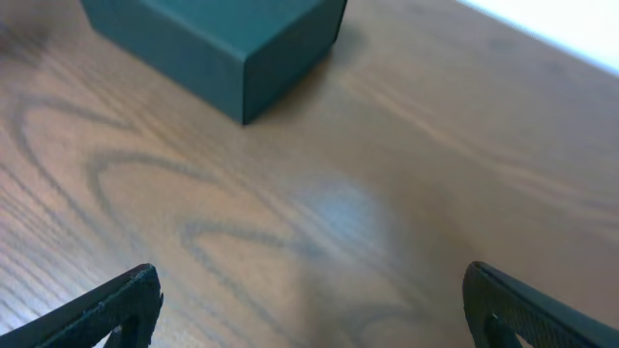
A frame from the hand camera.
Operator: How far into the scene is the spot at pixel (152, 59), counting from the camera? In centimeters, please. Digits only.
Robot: 31.0
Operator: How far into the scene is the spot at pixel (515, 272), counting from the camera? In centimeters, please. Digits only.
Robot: 27.1
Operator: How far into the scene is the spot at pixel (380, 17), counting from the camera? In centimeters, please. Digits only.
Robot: 45.4
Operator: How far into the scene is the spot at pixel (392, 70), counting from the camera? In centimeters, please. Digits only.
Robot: 39.1
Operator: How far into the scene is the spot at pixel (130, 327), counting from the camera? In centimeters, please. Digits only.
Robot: 8.5
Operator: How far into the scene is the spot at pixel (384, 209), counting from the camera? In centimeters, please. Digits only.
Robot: 28.1
